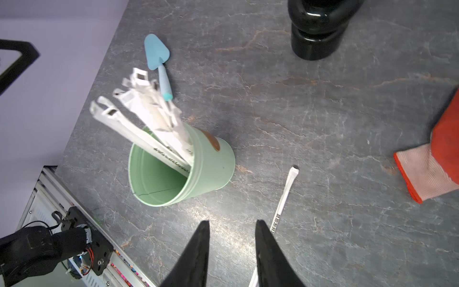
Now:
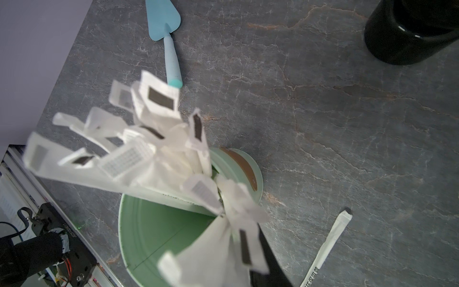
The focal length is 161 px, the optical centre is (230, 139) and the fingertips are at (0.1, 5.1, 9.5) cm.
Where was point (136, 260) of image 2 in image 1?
[140, 192]
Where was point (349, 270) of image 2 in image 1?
[302, 213]
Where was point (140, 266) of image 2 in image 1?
[142, 195]
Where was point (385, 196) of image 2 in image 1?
[319, 151]
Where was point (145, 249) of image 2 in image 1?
[145, 190]
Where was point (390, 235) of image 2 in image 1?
[327, 180]
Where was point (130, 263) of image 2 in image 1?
[135, 193]
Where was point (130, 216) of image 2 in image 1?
[135, 167]
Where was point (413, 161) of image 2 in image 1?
[335, 123]
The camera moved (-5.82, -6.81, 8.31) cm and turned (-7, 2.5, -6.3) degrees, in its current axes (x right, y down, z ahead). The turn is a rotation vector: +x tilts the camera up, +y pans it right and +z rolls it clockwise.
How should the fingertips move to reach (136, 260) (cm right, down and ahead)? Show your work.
Match in image 1: (140, 192)
Lens distortion: small
With the camera's turn undone = (140, 192) rotated by (7, -2.5, 6.3) degrees = (129, 162)
Shift in y = 162 - 260 = -98 px
Pixels from centre = 162 - 139 = 23 px
Depth = (focal length × move down - pixels from centre × move ahead) / shift = (161 × (-6.81) - 23 × 8.31) / (-98) = (-1096.41 - 191.13) / (-98) = -1287.54 / (-98) = 13.1 cm
Right of the camera ≈ -7.6 cm
Down from the camera ≈ 9.1 cm
From the fingertips = (right, down, depth) - fingertips = (-7.6, 9.1, 13.1) - (0.1, 5.1, 9.5) = (-7.7, 4.0, 3.6) cm
If I closed now, would that point be between the fingertips? no
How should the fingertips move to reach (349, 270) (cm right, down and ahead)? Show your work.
Match in image 1: (302, 213)
Lens distortion: small
With the camera's turn undone = (302, 213) rotated by (7, -2.5, 6.3) degrees = (284, 196)
Shift in y = 196 - 270 = -74 px
Pixels from centre = 196 - 139 = 57 px
Depth = (focal length × move down - pixels from centre × move ahead) / shift = (161 × (-6.81) - 57 × 8.31) / (-74) = (-1096.41 - 473.67) / (-74) = -1570.08 / (-74) = 21.2 cm
Right of the camera ≈ 15.6 cm
Down from the camera ≈ 16.2 cm
From the fingertips = (right, down, depth) - fingertips = (15.6, 16.2, 21.2) - (0.1, 5.1, 9.5) = (15.5, 11.1, 11.7) cm
If I closed now, would that point be between the fingertips? no
